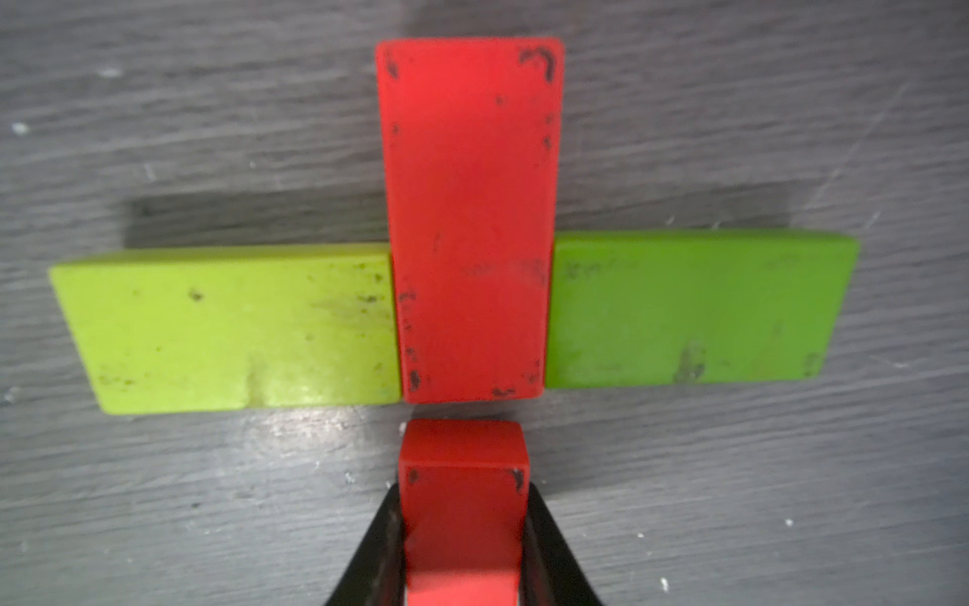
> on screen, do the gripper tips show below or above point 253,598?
above
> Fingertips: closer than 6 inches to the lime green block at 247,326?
yes
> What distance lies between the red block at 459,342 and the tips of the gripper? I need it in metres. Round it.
0.05 metres
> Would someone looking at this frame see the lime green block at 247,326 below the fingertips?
no
